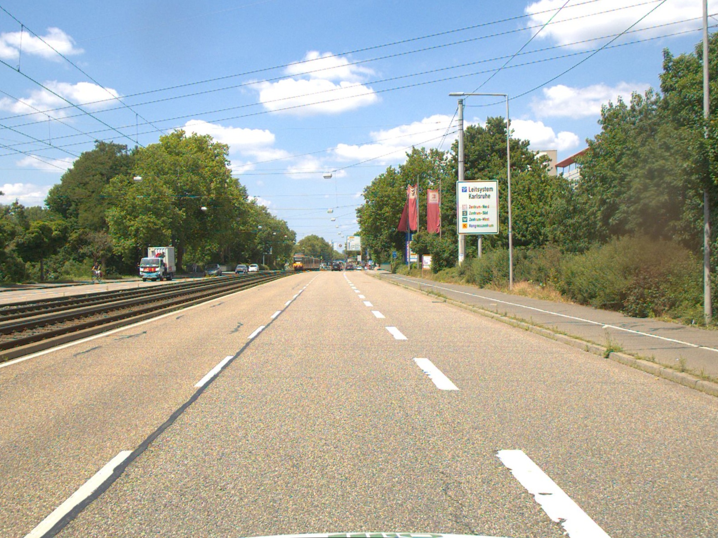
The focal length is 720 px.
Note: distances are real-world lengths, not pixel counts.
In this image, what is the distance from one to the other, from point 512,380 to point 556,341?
5145 millimetres

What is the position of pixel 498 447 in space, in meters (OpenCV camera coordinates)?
(1.14, 1.39, 5.95)

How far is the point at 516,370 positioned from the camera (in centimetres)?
1019

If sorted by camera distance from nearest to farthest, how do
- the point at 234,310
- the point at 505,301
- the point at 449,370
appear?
the point at 449,370 < the point at 234,310 < the point at 505,301

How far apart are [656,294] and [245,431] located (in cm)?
1433

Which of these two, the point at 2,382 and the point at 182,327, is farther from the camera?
the point at 182,327

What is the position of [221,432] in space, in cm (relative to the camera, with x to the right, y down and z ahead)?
(-122, 139, 642)

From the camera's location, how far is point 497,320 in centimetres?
1908

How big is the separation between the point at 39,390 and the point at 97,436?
2.64 m

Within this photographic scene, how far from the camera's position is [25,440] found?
6041 millimetres

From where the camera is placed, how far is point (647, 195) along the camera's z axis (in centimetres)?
2964

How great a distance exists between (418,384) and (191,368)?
3.28m

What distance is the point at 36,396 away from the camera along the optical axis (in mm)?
7893

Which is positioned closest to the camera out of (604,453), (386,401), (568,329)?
(604,453)

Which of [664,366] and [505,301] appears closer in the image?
[664,366]

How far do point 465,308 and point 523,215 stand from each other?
1124 inches

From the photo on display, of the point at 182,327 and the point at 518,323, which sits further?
the point at 518,323

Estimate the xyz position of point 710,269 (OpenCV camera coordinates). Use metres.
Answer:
(7.48, 0.01, 15.57)

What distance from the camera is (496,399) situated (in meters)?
8.12

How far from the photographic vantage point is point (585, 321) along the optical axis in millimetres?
16713

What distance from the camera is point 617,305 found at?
822 inches

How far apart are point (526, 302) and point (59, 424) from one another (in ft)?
63.1

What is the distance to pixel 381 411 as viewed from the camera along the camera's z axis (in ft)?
24.0
